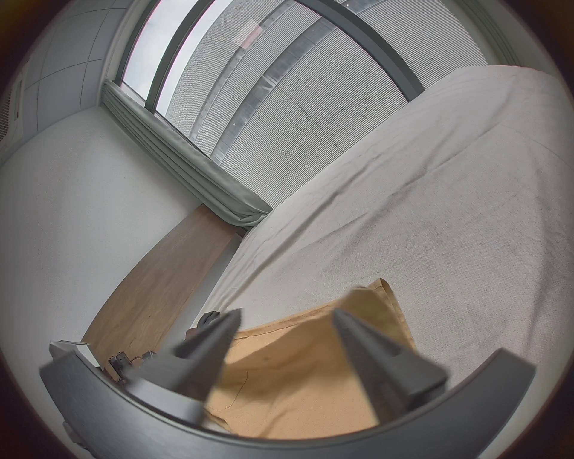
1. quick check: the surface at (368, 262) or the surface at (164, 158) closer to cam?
The surface at (368, 262)
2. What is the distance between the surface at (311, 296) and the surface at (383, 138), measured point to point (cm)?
62.8 cm
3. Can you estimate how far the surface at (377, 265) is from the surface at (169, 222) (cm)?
127.5 cm
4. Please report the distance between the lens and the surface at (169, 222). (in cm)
98.6 cm
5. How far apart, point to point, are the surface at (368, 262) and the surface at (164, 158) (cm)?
153.0 cm
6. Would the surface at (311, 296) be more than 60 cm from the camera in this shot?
No
